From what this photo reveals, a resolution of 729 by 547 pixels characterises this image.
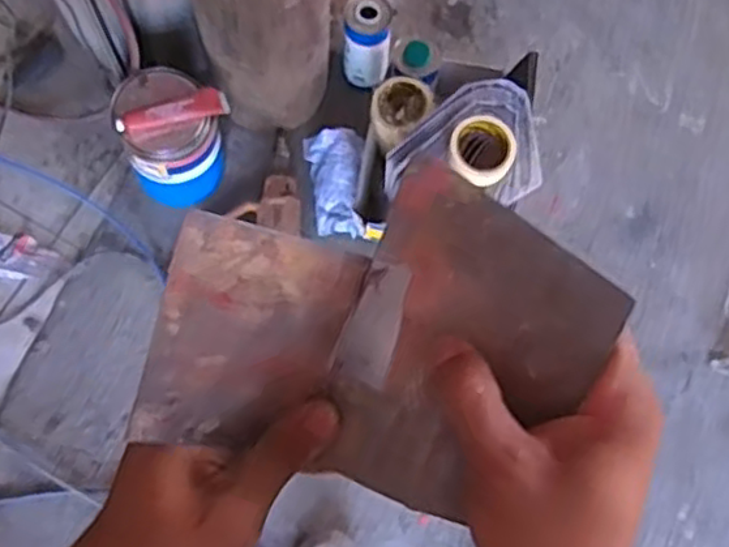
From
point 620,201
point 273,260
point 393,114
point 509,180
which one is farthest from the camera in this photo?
point 620,201

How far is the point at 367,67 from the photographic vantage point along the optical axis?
5.083ft

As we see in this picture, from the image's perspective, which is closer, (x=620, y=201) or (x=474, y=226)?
(x=474, y=226)

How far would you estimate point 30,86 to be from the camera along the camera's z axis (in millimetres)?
1618

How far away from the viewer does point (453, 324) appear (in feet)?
1.05

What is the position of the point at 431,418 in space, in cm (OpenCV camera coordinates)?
(2.7, 5.9, 33.1)

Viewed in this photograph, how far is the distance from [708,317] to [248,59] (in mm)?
974

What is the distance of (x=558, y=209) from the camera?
61.82 inches

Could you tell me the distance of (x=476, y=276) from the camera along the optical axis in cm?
31.4

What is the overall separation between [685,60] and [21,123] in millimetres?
1365

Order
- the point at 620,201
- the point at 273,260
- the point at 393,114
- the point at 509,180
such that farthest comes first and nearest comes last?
the point at 620,201 → the point at 393,114 → the point at 509,180 → the point at 273,260

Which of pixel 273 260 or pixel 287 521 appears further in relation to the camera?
pixel 287 521

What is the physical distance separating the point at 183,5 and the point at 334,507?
90.9 cm

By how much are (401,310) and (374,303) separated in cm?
1.2

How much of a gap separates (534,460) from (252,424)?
0.396 feet

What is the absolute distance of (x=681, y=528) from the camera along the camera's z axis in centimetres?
144.1

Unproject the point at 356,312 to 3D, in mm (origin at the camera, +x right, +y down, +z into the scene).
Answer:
(-3, 16, 337)

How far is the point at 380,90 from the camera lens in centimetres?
142.1

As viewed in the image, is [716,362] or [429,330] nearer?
[429,330]

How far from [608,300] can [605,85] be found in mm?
1490

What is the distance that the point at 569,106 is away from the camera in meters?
1.64

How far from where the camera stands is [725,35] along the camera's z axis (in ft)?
5.59

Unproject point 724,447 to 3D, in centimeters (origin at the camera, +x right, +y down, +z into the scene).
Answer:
(65.3, 31.4, 147.5)
